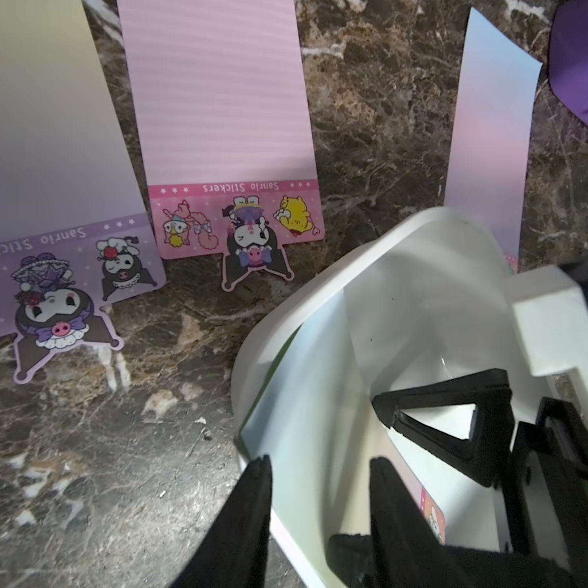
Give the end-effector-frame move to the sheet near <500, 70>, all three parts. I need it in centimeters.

Right 15.9 cm / up 11.5 cm / forward 26.5 cm

